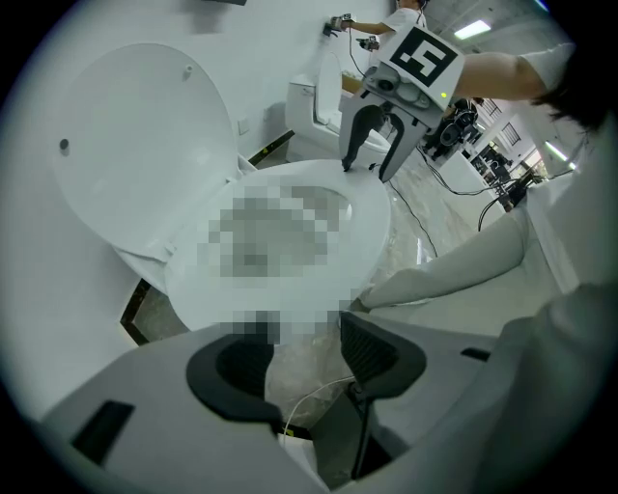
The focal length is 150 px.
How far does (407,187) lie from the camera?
149.8 cm

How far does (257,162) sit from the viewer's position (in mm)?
1026

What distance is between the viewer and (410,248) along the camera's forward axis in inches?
42.63

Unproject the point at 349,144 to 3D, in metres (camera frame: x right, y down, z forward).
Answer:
(0.054, -0.134, 0.169)

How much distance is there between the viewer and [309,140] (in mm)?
889

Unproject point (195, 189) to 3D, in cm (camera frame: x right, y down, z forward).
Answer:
(-27.4, -13.3, 29.0)

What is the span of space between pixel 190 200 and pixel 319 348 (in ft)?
2.641

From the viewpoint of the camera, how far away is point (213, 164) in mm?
307

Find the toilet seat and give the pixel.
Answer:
(373, 220)

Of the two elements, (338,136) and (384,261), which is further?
(384,261)

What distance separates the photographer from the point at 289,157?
3.585 ft

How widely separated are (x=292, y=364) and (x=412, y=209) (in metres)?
1.678

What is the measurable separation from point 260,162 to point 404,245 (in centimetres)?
134.2

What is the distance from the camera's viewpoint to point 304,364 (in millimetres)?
601

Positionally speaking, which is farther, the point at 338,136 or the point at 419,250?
the point at 419,250

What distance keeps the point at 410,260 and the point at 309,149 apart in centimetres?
115.4

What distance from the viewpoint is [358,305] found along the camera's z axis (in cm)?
76.0

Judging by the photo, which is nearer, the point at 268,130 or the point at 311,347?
the point at 311,347
